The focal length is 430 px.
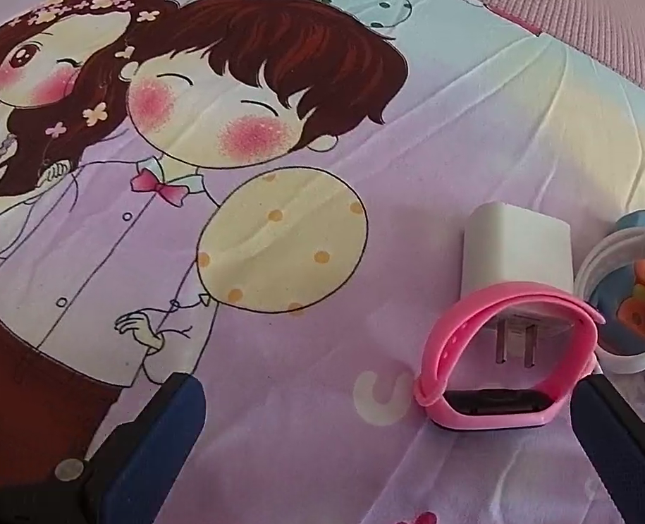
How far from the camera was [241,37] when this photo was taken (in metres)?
0.209

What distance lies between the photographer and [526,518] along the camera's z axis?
0.392ft

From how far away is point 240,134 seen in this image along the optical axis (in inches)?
7.16

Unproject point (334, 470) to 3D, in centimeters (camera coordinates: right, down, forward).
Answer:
(0.2, 6.5, 12.5)

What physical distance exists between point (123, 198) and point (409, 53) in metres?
0.170

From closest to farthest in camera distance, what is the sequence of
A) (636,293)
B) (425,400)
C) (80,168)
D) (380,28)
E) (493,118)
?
(425,400), (636,293), (80,168), (493,118), (380,28)

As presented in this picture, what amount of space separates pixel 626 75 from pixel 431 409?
0.374m

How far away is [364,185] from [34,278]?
14.0 centimetres

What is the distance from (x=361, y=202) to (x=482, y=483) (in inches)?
4.56

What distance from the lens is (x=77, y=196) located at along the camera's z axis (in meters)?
0.162

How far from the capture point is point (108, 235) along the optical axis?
0.512 feet

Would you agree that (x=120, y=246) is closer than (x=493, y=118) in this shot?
Yes

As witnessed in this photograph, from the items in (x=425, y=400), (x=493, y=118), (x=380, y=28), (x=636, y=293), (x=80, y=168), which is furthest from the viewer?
(x=380, y=28)

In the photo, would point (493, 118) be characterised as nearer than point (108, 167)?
No

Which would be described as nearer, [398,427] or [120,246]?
[398,427]

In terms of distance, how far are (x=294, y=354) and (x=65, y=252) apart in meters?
0.099

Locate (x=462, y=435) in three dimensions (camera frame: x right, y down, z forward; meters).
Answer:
(0.046, 0.059, 0.133)

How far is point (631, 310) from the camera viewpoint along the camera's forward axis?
14.3cm

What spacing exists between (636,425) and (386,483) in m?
0.079

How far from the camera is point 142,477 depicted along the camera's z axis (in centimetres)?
7.7

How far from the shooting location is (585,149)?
20.5 centimetres

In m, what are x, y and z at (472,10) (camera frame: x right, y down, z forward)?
(0.105, -0.186, 0.266)

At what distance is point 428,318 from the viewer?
0.154 metres
